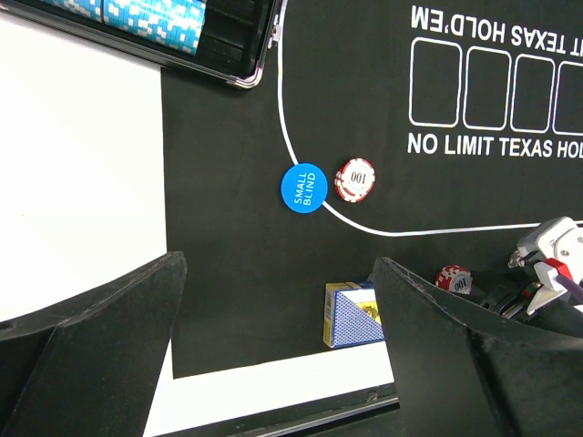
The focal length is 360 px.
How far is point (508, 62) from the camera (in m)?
0.436
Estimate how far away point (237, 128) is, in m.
0.334
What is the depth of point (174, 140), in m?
0.318
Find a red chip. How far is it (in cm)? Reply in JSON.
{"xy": [355, 179], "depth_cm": 37.4}
